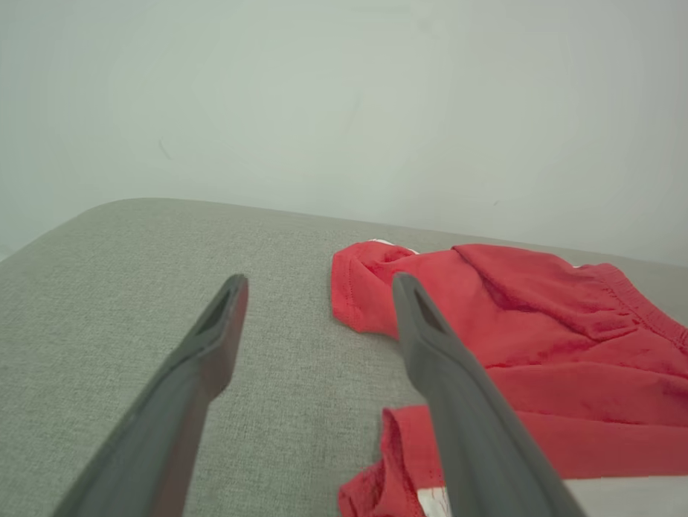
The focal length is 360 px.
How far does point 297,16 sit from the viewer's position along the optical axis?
528 millimetres

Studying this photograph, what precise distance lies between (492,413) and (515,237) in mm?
674

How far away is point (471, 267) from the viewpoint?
32.8 centimetres

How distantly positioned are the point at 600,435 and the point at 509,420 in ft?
0.632

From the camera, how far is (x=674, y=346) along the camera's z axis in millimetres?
263

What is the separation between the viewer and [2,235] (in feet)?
2.222

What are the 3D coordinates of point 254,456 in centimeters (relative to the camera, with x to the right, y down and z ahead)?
(-4.8, 10.8, 18.6)

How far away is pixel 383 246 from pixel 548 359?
6.12 inches

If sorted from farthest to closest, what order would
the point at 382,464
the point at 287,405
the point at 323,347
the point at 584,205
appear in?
the point at 584,205, the point at 323,347, the point at 287,405, the point at 382,464

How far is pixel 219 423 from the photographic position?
19.8cm

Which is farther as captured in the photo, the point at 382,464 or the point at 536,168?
the point at 536,168

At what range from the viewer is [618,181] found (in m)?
0.633

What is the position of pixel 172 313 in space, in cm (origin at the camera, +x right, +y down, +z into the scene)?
(-13.3, 4.2, 26.8)

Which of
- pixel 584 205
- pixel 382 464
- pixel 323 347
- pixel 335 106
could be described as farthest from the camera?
pixel 584 205

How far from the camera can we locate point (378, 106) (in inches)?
22.89

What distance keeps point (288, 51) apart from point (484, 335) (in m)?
0.498

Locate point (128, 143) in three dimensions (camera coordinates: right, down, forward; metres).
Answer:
(-0.375, -0.202, 0.602)

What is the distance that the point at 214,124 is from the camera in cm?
59.1

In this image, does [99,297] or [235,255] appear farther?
[235,255]

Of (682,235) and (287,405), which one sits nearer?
(287,405)

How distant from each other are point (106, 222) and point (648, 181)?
834 mm

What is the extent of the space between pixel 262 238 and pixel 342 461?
0.257 metres

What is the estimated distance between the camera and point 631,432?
0.203 metres
